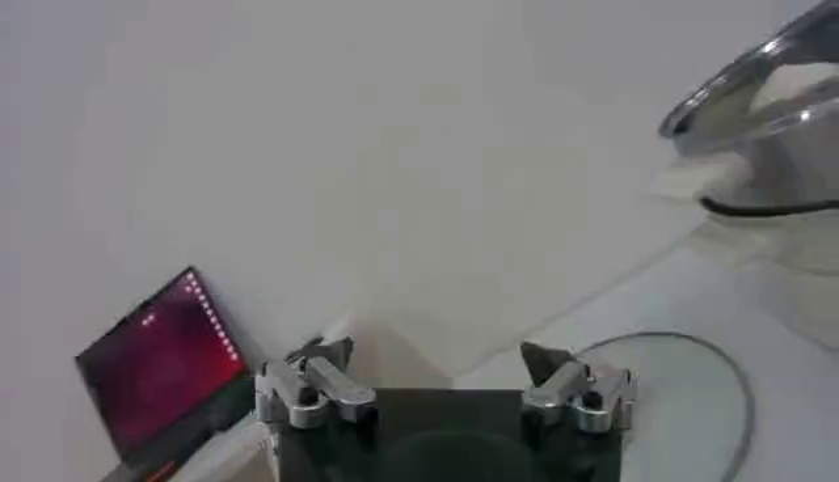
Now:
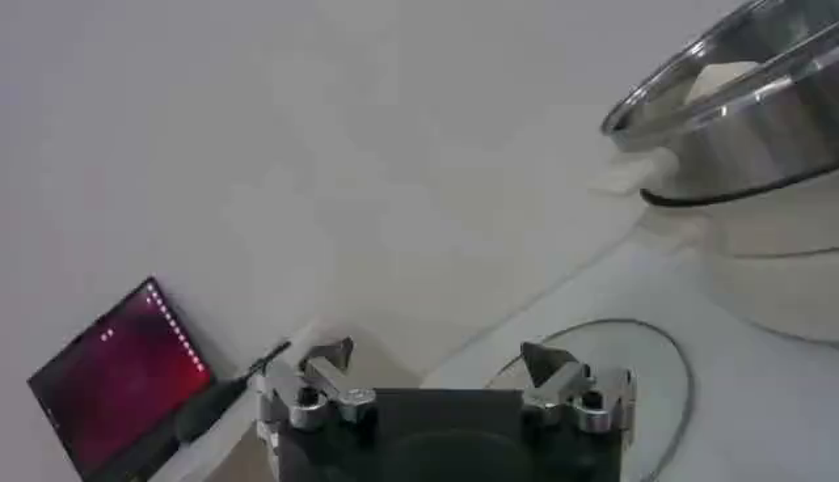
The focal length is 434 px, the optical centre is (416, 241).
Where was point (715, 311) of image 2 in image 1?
[775, 329]
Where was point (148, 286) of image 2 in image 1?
[188, 274]
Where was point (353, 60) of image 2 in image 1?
[397, 58]
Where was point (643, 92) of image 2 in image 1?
[706, 93]
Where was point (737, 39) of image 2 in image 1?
[817, 39]
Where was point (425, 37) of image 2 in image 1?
[471, 35]
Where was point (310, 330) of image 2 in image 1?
[343, 327]
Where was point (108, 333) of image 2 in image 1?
[149, 318]
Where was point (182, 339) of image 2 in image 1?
[218, 329]
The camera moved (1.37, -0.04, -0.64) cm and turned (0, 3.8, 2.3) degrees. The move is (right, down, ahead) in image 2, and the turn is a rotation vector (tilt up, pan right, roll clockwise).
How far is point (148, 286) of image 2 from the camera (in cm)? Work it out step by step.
In image 1: (188, 274)
Lens distortion: small
Corrected for the turn = (188, 274) rotated by (0, -3.8, -2.3) degrees = (151, 285)
Parallax in x = 151 − 148 = 3 px, too small to triangulate
Depth ≈ 82.2 cm
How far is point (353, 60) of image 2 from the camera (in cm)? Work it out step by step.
In image 1: (397, 58)
Lens distortion: small
Corrected for the turn = (397, 58) rotated by (0, -3.8, -2.3) degrees = (361, 58)
Parallax in x = 361 − 353 = 8 px, too small to triangulate
Depth ≈ 66.5 cm
